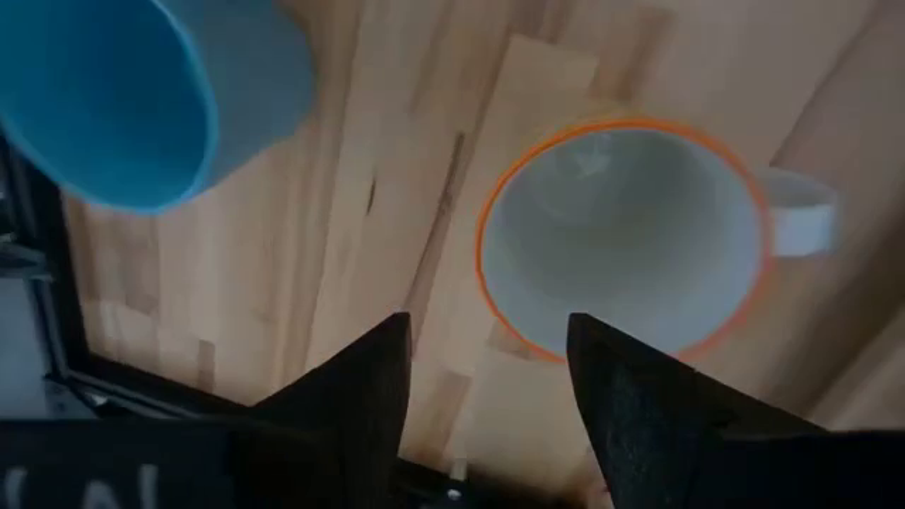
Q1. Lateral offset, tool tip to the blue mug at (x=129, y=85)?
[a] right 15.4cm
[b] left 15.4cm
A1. [b]

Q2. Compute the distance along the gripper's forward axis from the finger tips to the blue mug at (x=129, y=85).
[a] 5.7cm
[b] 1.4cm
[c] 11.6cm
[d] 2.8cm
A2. [c]

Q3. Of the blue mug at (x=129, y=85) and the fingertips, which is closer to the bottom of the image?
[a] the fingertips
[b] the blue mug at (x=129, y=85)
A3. [a]

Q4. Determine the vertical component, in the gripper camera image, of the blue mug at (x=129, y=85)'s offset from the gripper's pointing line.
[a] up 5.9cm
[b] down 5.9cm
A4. [a]

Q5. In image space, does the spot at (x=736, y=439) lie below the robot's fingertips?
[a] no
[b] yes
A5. [b]

